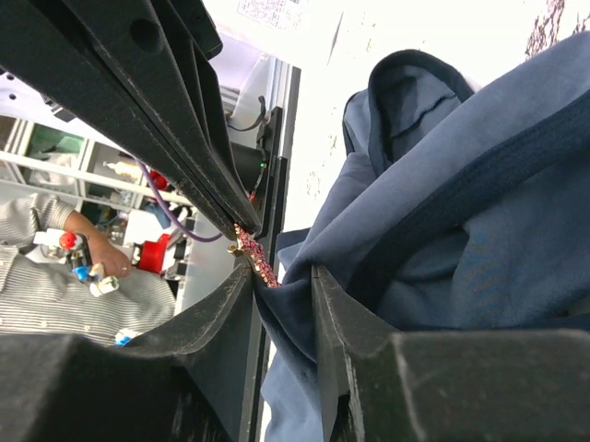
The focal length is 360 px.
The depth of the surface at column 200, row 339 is 7 centimetres.
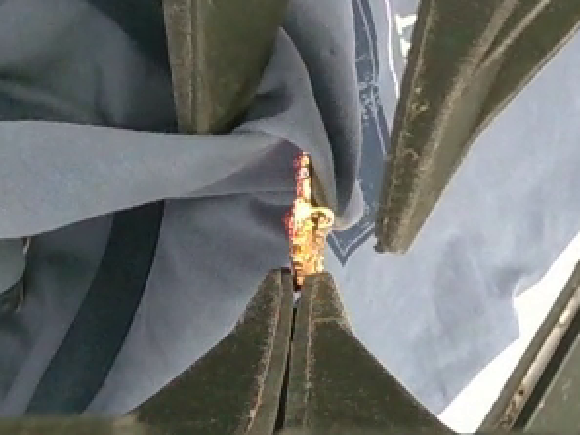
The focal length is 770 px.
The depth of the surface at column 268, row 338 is 11 centimetres.
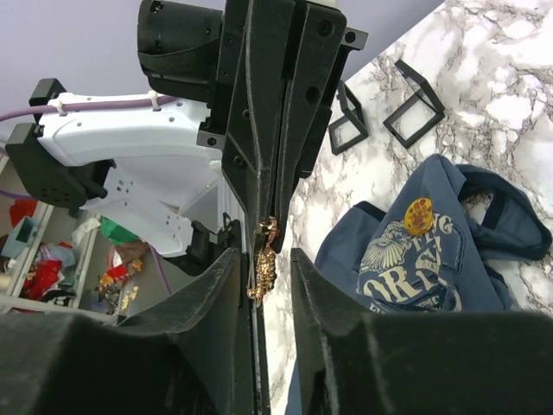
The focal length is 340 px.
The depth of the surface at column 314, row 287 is 10 centimetres.
